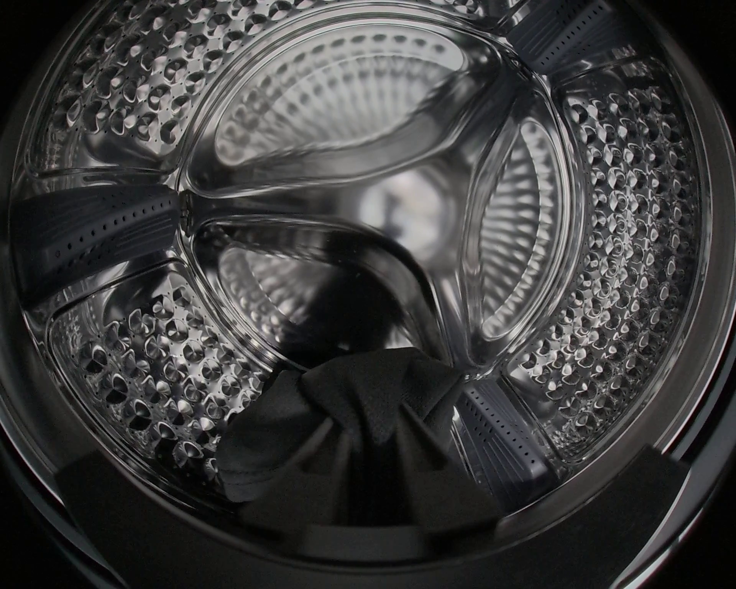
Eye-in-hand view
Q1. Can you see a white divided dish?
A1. No.

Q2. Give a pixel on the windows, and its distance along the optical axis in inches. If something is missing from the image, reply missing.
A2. missing

Q3. As seen in the photo, which lies farther from the camera: the spot at pixel [501, 241] or the spot at pixel [466, 172]?
A3. The spot at pixel [501, 241].

Q4. Can you see the steel drum?
A4. Yes.

Q5. How far is the spot at pixel [441, 288] to the spot at pixel [480, 192], in inches?
A5. About 4.0 in.

